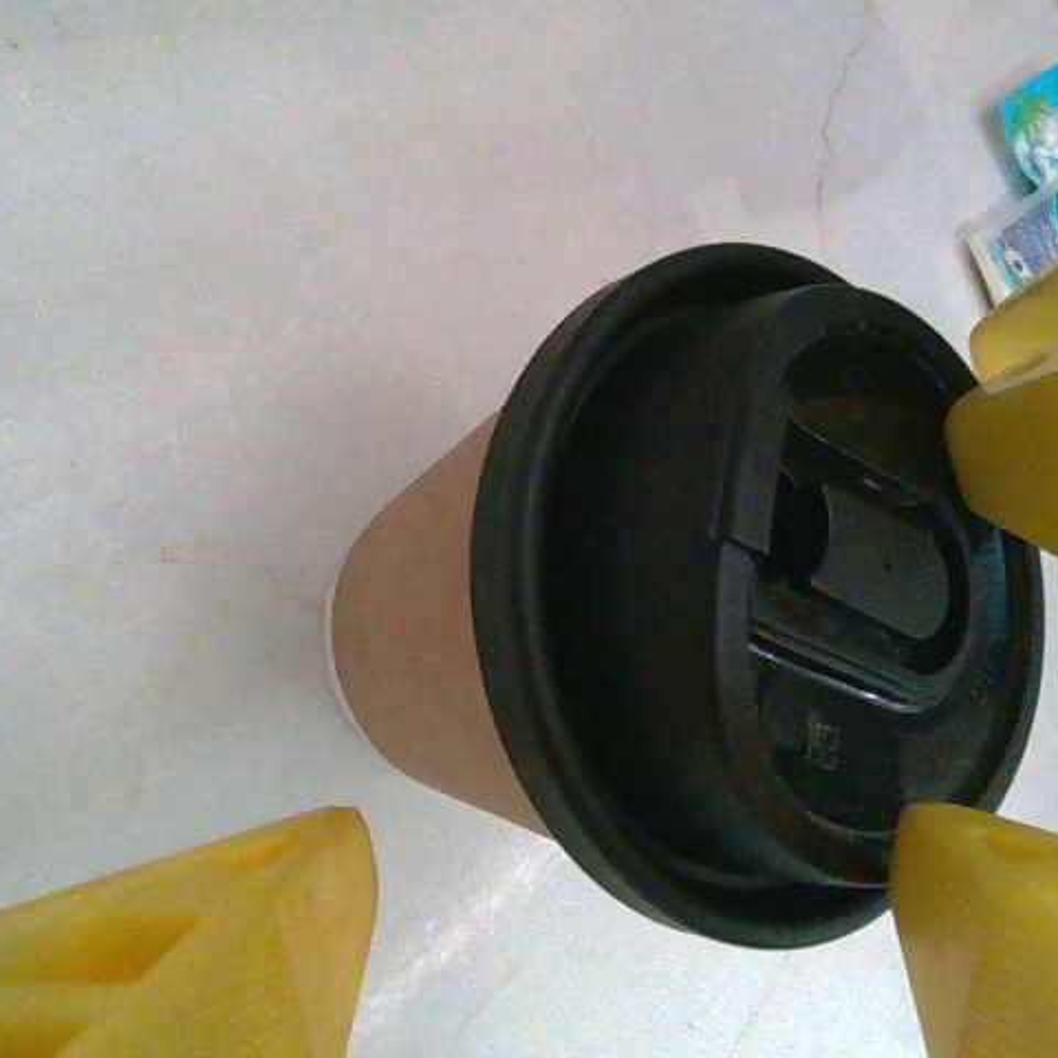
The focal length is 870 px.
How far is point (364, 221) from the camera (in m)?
0.189
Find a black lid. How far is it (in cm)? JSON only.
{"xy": [834, 611], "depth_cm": 9.6}
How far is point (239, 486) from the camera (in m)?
0.163
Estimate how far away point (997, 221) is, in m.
0.368
